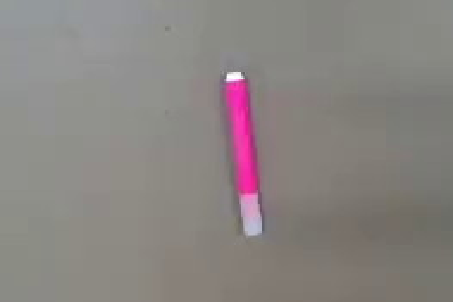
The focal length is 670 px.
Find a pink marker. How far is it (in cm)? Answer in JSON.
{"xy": [242, 152], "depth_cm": 53.9}
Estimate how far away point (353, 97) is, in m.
0.536
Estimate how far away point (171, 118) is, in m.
0.541
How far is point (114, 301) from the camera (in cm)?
58.3
